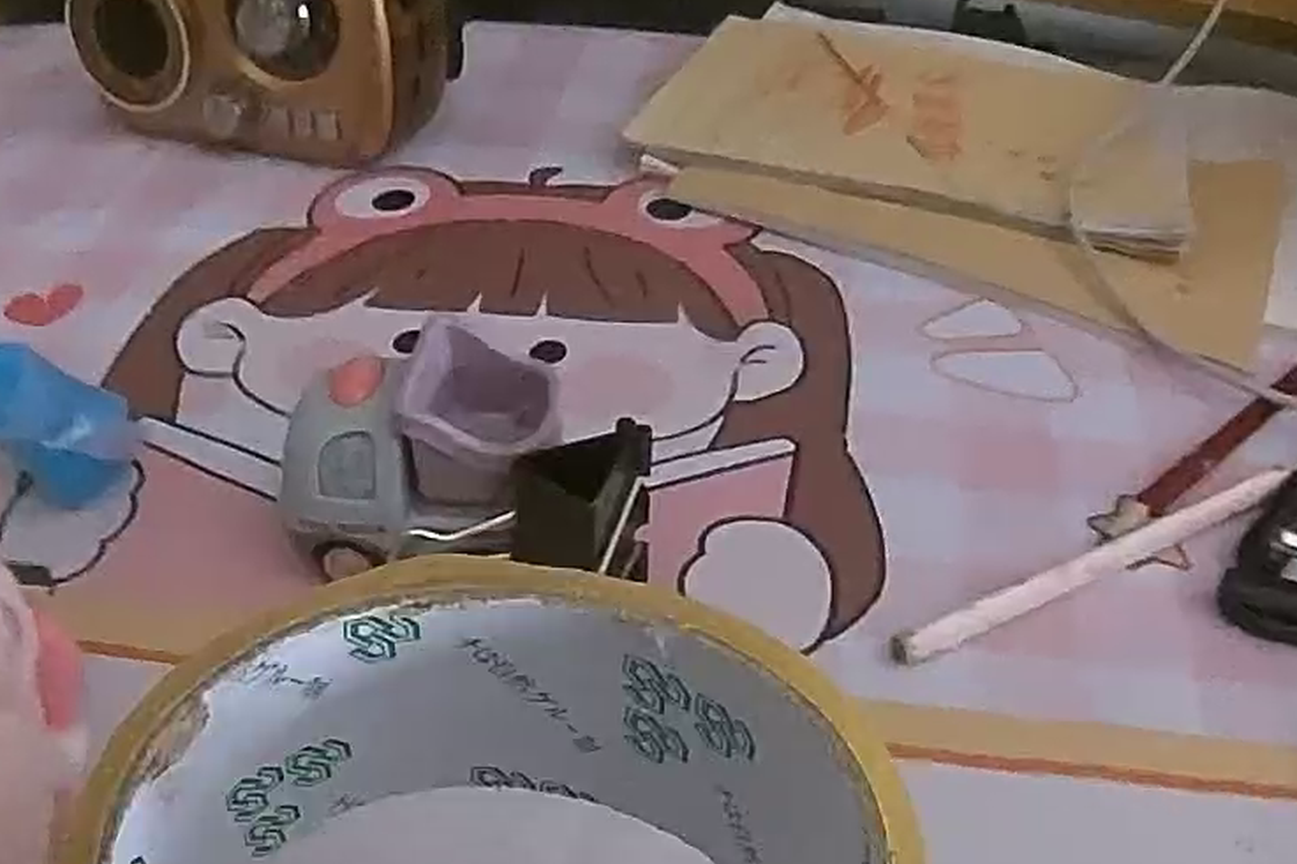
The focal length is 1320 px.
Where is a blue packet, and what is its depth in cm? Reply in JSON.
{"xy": [46, 422], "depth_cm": 29.2}
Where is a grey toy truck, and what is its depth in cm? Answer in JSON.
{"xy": [363, 466], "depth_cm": 26.3}
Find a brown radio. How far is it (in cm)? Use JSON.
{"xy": [258, 34], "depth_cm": 39.5}
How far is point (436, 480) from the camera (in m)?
0.26
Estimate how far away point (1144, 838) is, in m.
0.22
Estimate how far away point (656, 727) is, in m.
0.15
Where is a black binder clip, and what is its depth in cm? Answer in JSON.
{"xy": [584, 501], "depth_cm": 24.1}
